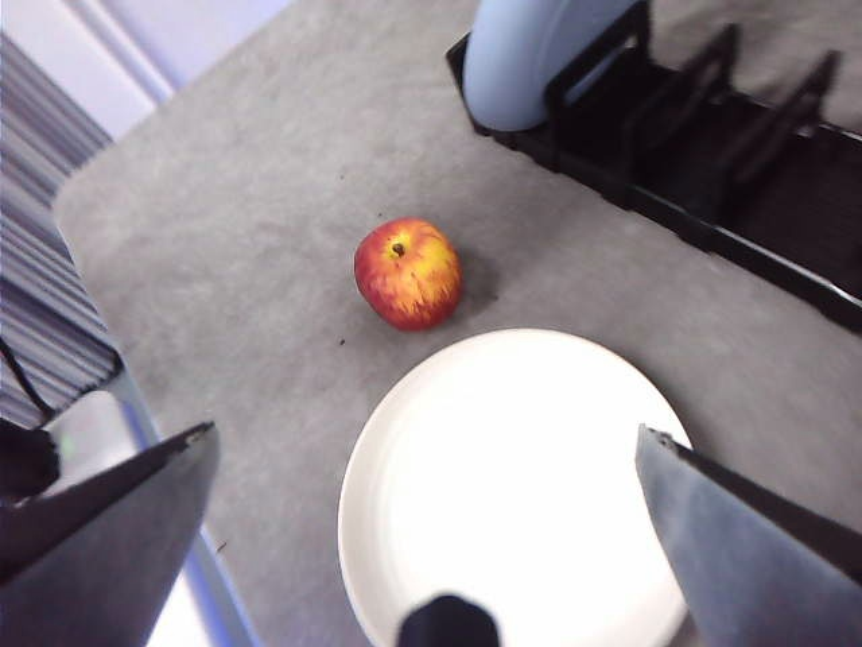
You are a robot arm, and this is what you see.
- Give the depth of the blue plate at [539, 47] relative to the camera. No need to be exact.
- Around 37cm
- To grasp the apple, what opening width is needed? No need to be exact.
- Around 8cm
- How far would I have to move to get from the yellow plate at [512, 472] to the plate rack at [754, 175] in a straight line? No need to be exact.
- Around 24cm
